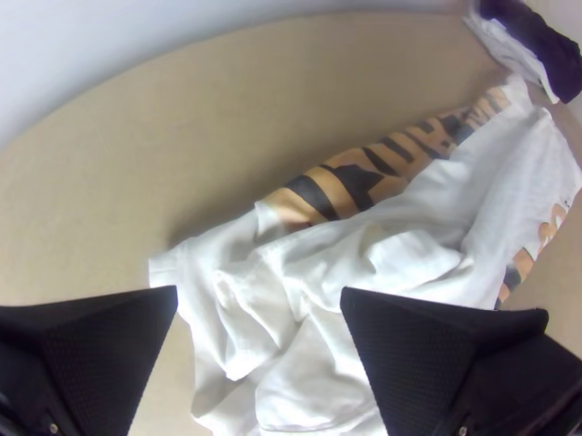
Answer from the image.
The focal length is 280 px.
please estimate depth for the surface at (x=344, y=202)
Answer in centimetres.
Around 20.0 centimetres.
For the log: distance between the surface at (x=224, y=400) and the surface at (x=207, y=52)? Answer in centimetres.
Around 36.6 centimetres.
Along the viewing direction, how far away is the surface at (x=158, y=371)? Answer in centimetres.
Maybe 16.8 centimetres.
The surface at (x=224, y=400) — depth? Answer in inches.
About 6.0 inches from the camera.
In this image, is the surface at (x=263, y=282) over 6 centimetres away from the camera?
Yes.
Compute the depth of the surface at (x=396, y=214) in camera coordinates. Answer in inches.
About 7.6 inches from the camera.
